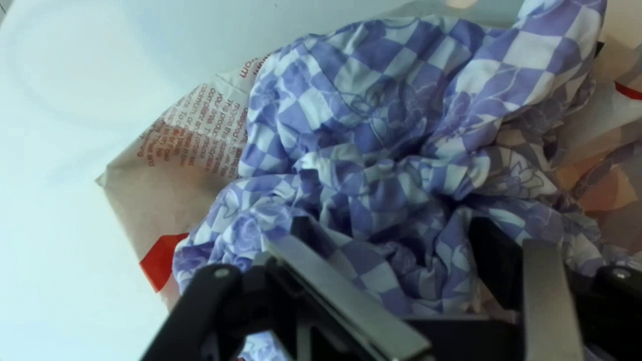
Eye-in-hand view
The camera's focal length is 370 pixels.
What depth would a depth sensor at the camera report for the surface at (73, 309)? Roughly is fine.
around 15 in
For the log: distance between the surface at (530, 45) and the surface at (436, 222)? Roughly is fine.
around 3 in
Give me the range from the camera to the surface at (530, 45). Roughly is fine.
around 5 in
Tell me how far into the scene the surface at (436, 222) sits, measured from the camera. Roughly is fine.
around 6 in
